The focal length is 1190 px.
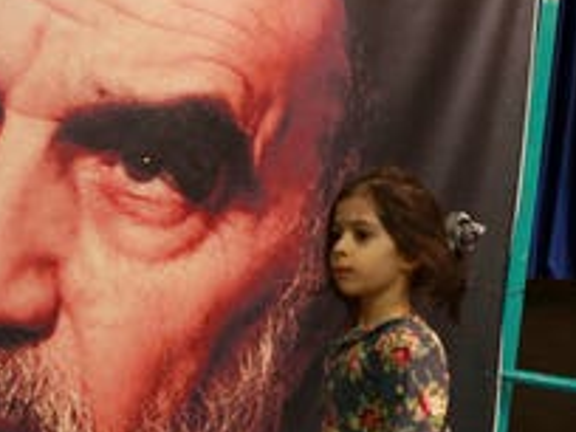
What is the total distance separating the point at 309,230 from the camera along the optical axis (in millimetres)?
2730

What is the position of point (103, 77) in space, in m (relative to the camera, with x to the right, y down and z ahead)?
(-0.38, -0.29, 2.47)

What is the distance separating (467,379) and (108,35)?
1.19m

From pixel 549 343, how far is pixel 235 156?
1.90 meters

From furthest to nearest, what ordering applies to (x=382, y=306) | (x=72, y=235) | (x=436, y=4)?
(x=436, y=4)
(x=72, y=235)
(x=382, y=306)

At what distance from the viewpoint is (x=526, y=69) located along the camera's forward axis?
302cm

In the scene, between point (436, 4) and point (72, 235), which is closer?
point (72, 235)

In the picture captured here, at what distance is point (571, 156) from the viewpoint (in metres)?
5.51

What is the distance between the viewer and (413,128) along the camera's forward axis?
2856 mm

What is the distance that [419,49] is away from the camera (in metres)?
2.87

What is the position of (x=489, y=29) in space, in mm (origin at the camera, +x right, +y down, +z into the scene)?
(511, -471, 2966)

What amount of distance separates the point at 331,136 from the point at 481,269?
0.52 metres

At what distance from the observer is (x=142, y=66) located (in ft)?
8.26

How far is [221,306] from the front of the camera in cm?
262

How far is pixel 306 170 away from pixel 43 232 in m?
0.63

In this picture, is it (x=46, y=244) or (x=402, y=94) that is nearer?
(x=46, y=244)

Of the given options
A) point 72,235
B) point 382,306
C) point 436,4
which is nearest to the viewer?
point 382,306

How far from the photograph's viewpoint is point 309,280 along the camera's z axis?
2.73 m

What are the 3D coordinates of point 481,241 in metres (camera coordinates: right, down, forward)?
(0.48, 0.06, 2.92)

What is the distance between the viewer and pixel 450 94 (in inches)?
114

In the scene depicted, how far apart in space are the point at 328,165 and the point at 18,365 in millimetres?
829

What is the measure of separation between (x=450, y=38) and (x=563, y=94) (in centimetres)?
268
